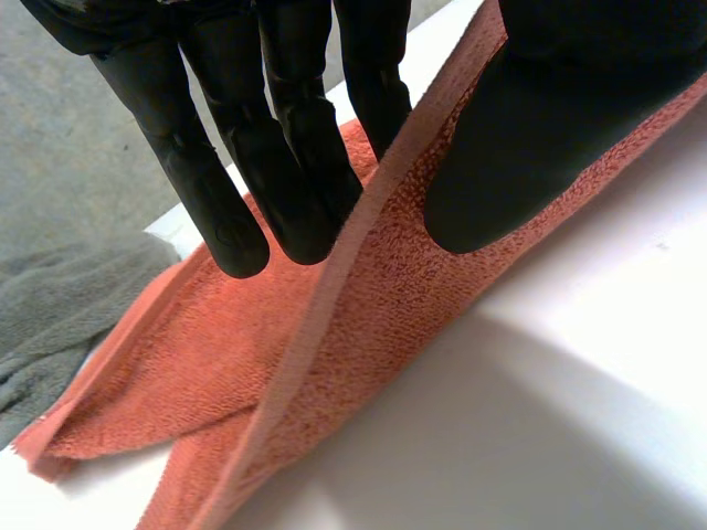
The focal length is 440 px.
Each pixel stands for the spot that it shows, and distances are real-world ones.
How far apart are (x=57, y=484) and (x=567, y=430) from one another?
9.93 inches

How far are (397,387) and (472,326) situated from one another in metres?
0.035

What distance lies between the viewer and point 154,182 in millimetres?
618

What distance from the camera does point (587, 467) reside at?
10.9 cm

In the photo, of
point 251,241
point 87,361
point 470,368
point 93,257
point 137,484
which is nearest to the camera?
point 251,241

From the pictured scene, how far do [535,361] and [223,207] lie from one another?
10.6 cm

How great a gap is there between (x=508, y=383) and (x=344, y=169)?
0.281 ft

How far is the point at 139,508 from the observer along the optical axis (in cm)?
18.5

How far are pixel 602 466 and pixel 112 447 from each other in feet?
0.696

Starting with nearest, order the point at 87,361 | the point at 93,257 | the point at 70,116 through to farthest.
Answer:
the point at 87,361
the point at 93,257
the point at 70,116

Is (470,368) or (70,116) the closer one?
(470,368)

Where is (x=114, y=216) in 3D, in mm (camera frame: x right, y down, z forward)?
(-339, -73, 608)

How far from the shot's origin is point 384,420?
5.82 inches

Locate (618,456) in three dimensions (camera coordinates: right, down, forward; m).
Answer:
(0.066, 0.047, 0.108)

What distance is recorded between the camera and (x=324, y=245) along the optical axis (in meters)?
0.132

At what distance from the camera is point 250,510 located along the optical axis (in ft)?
0.490

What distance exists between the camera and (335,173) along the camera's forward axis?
13.9cm

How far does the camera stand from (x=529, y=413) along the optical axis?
126 millimetres

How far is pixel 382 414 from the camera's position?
15.0 centimetres

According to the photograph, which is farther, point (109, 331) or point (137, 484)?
point (109, 331)

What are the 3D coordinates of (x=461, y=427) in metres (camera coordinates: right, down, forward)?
(0.033, 0.049, 0.133)

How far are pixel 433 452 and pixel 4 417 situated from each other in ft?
1.041

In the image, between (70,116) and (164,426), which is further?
(70,116)
